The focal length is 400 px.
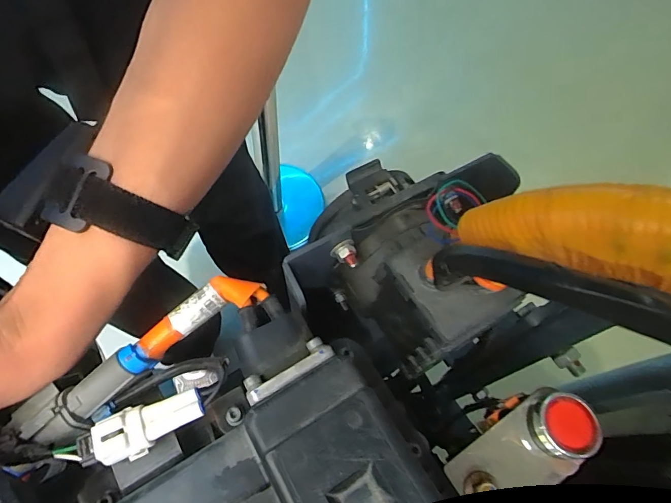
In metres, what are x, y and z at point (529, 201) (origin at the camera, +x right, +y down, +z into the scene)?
(0.061, -0.016, 0.125)

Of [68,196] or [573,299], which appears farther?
[68,196]

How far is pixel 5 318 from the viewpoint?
180mm

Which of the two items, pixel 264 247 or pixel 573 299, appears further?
pixel 264 247

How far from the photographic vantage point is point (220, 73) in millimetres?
182

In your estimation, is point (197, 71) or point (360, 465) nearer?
point (360, 465)

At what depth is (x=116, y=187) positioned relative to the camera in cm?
18.4

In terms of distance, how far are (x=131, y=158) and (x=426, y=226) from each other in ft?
0.51

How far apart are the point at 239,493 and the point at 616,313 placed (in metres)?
0.15

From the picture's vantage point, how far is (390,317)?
21.3cm

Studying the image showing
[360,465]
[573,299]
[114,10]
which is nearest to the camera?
[573,299]

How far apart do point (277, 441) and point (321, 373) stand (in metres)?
0.03

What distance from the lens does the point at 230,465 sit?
0.535 feet

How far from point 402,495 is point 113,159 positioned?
0.619 ft

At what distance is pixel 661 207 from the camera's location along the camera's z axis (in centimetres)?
10.3

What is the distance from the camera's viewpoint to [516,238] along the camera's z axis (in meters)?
0.13

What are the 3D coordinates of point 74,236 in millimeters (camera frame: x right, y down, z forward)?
(-121, -7, 185)

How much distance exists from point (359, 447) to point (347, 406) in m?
0.01

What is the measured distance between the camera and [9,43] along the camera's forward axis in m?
0.32

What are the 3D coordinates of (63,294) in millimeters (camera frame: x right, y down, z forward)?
(-126, 20, 184)

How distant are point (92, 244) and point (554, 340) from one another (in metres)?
0.27

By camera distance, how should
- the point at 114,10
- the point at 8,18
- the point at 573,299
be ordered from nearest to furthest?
the point at 573,299
the point at 8,18
the point at 114,10

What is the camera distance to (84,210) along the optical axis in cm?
18.2
